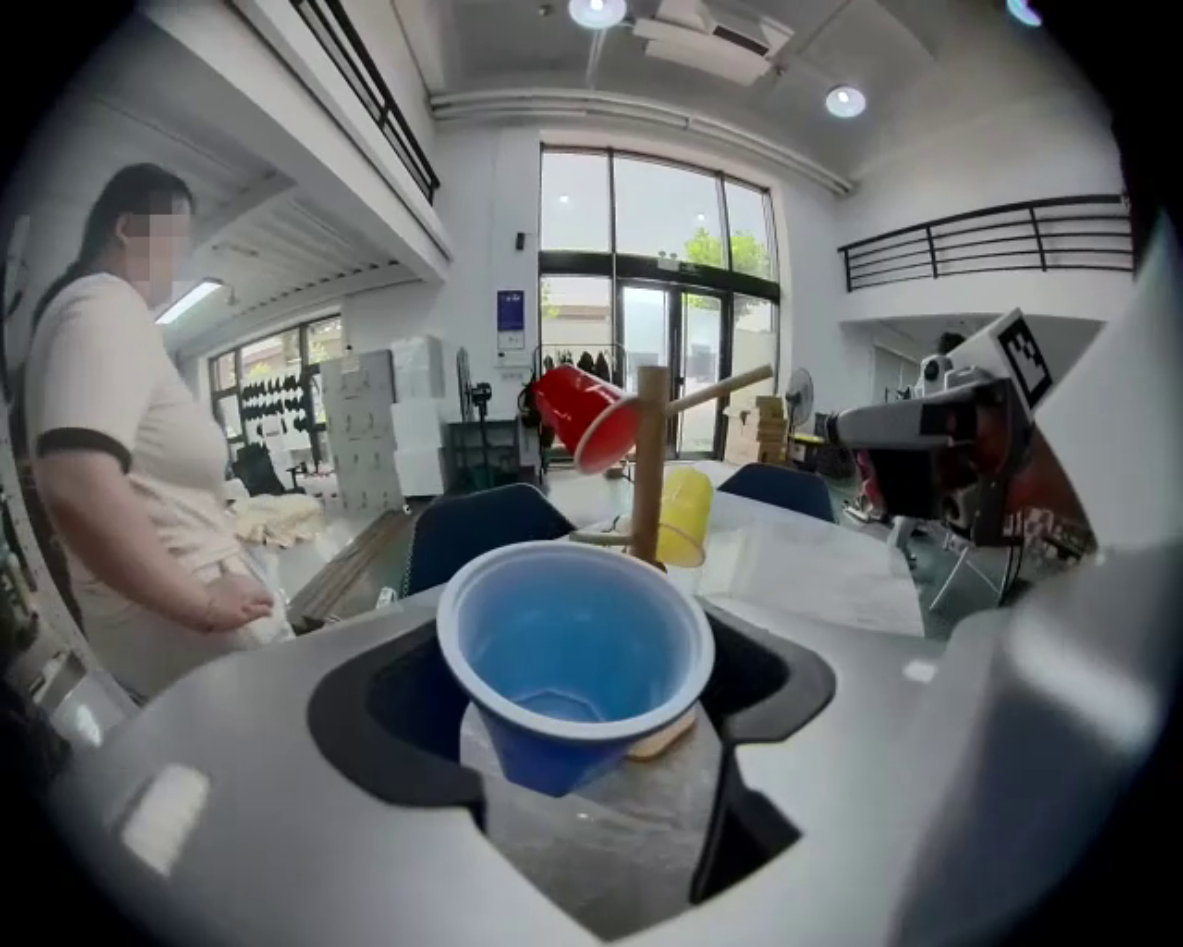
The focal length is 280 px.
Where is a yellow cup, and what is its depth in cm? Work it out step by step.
Position in the image: (688, 491)
Opposite edges: (677, 566), (691, 467)
Apparent size = √((691 - 677)² + (566 - 467)²) = 100 px
Actual size ≈ 9.1 cm
Depth = focal length · actual size / apparent size = 280 · 9.1 / 100 = 25.5 cm
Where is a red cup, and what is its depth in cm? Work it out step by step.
Position in the image: (588, 413)
Opposite edges: (557, 433), (620, 390)
Apparent size = √((620 - 557)² + (433 - 390)²) = 76 px
Actual size ≈ 5.6 cm
Depth = focal length · actual size / apparent size = 280 · 5.6 / 76 = 20.6 cm
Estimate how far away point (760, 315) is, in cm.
346.5
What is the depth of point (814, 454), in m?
3.036
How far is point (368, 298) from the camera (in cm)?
252.7
